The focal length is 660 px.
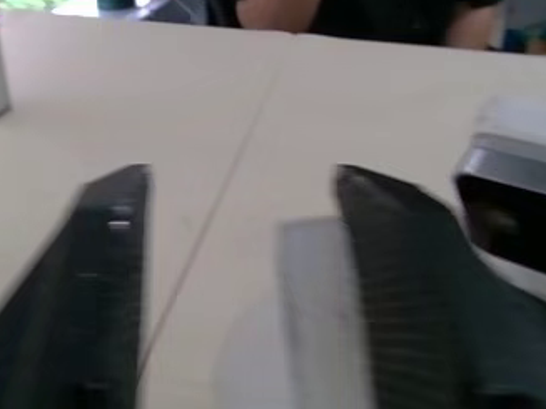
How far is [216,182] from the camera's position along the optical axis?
0.524 m

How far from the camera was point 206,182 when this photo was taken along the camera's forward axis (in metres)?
0.523

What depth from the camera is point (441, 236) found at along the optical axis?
87 millimetres

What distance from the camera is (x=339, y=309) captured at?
0.101 meters

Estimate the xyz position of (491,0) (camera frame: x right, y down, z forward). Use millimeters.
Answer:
(322, -303, 1001)

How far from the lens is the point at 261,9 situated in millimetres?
926

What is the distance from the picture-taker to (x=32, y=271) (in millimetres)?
78

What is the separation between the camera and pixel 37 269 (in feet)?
0.255

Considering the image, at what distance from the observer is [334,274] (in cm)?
10.1

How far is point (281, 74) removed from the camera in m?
0.695
